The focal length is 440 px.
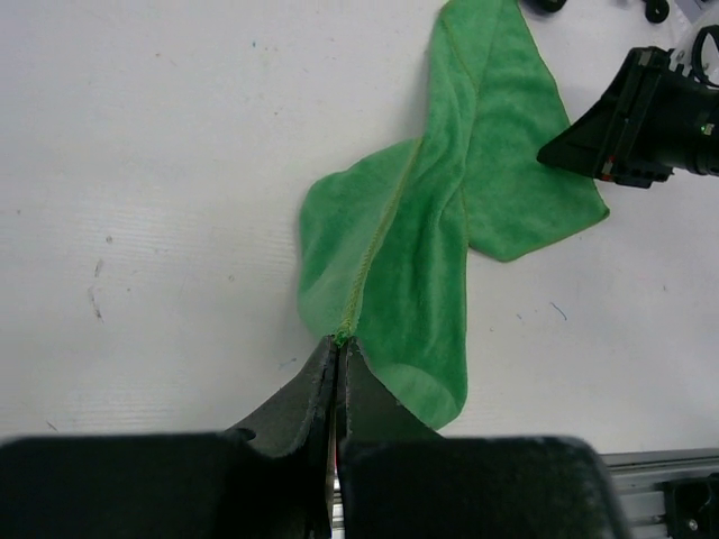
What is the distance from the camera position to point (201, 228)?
0.341 m

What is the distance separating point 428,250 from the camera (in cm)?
37.3

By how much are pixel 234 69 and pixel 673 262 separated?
48.0 centimetres

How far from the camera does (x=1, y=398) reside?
0.293 meters

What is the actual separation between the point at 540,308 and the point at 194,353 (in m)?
0.308

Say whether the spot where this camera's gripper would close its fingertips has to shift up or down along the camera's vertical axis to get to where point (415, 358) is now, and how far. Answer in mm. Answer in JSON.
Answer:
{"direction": "down", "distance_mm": 46}

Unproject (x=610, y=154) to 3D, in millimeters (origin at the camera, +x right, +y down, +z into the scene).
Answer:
(195, -95, 346)

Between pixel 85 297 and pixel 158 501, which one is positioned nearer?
pixel 158 501

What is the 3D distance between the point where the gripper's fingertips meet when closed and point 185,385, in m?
0.225

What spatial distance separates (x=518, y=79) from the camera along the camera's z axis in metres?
0.435

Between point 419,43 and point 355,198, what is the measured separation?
0.188 metres

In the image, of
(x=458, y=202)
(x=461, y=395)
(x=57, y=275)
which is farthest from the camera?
(x=458, y=202)

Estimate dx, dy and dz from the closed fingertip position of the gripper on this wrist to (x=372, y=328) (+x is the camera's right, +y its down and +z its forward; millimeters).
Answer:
(13, 21, 209)

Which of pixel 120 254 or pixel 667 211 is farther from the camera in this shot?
pixel 667 211

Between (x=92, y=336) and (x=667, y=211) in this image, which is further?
(x=667, y=211)

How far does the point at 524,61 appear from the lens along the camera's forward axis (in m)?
0.440

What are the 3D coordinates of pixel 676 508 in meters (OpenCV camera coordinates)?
(0.299, 0.227, 0.418)

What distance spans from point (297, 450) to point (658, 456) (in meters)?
0.500

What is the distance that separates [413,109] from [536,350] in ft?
0.827

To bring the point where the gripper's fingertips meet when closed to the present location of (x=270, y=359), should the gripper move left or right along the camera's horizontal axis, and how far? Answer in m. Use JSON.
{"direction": "left", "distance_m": 0.068}

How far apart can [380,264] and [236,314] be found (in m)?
0.123

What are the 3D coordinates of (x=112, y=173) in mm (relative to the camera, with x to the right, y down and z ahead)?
(-192, -75, 328)

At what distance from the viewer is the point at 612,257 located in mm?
445

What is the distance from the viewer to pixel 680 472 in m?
0.433

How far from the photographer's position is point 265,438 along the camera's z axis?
0.072m

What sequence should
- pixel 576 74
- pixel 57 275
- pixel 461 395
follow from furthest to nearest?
1. pixel 576 74
2. pixel 461 395
3. pixel 57 275

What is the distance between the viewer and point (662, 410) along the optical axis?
0.439m
